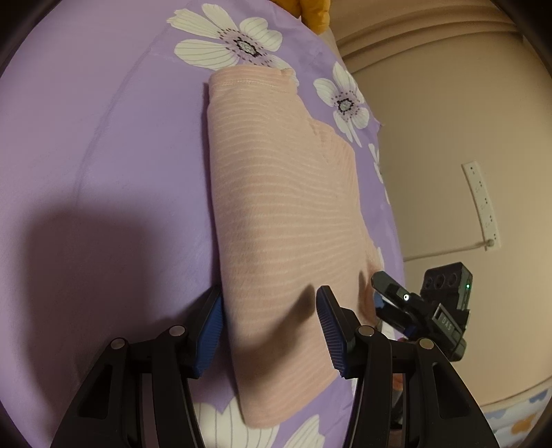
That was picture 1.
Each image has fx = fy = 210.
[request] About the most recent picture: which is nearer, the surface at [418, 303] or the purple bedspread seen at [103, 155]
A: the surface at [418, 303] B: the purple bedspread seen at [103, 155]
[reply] B
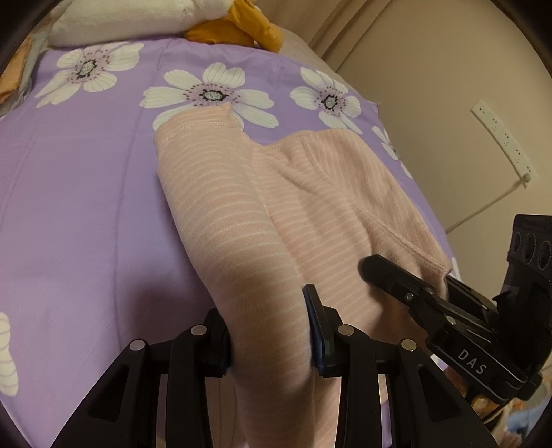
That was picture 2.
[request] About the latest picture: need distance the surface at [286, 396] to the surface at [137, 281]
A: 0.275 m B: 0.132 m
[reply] B
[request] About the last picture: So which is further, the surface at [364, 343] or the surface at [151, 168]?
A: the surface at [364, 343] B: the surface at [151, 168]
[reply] B
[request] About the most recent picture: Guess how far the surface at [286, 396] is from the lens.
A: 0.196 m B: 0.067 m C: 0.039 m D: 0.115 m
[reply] B
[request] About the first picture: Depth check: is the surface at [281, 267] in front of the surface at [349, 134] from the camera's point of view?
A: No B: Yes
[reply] B
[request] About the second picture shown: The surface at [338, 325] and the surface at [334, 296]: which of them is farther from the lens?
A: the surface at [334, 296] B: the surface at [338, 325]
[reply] A
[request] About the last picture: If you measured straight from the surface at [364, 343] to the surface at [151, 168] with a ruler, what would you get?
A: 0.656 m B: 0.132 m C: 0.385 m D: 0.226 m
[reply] D
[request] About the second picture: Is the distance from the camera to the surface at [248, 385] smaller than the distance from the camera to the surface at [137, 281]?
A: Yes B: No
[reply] A
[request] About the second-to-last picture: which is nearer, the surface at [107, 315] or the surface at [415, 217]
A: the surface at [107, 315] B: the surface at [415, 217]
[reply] A
